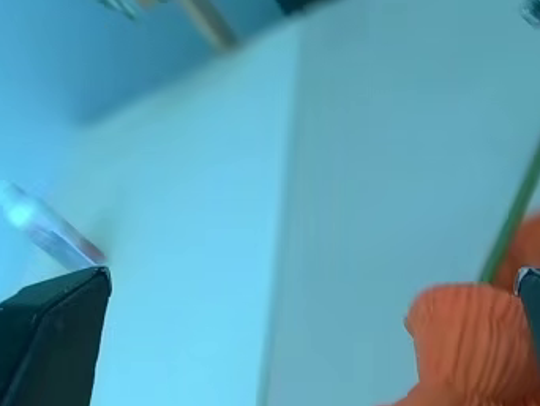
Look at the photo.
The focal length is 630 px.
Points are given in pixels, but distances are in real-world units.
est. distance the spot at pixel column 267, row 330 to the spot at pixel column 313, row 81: 29 cm.
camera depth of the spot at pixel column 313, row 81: 63 cm.
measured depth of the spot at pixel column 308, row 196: 51 cm.
